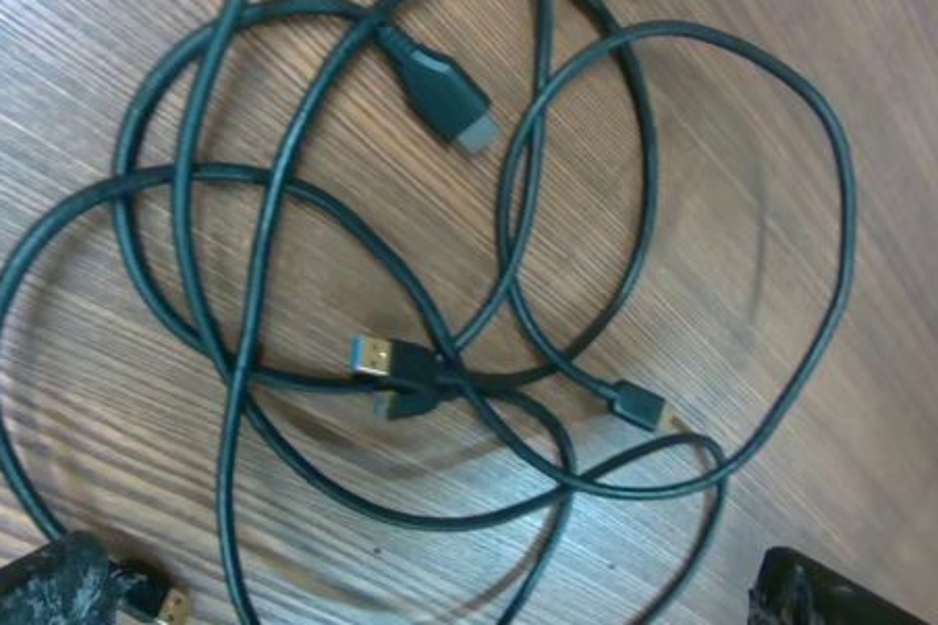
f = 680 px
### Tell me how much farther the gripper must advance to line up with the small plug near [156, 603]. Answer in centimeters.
9.1 cm along the approach axis.

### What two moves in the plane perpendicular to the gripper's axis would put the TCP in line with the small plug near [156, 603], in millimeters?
Move 95 mm to the left and 107 mm down.

